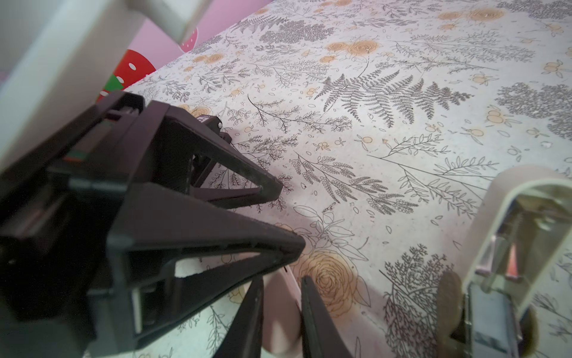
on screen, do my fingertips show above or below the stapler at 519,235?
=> below
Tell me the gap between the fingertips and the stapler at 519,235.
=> approximately 0.101 m
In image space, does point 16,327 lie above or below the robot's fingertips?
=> below
